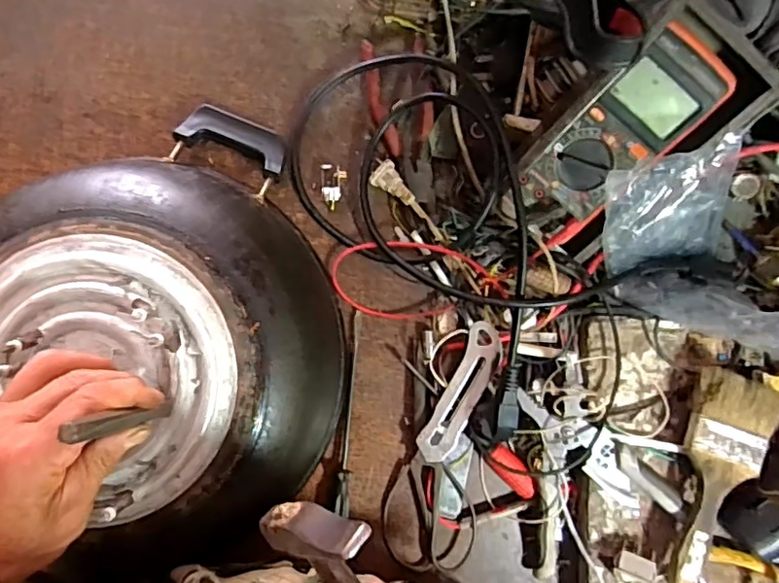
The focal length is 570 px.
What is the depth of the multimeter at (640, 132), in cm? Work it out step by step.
Opposite edges: (530, 217), (719, 53)
Real span ≈ 20.3 cm
Span in pixels = √((719 - 530)² + (217 - 53)²) = 250 px
Distance = focal length · real span / span in pixels = 570 · 20.3 / 250 = 46.3 cm
